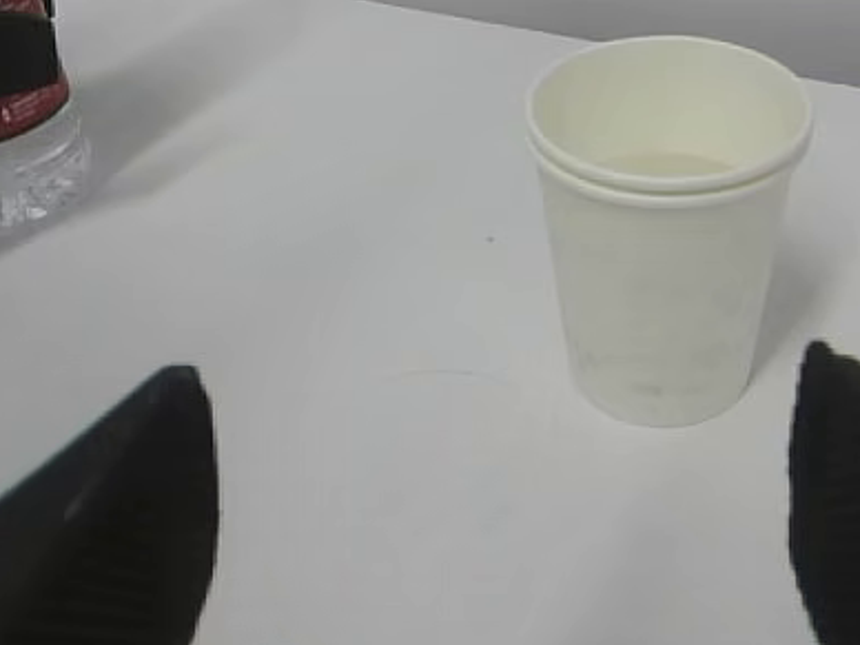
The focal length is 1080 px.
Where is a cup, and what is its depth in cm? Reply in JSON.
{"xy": [668, 233], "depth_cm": 25.5}
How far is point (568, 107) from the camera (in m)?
0.293
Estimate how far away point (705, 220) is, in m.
0.254
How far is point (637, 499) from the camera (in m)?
0.269
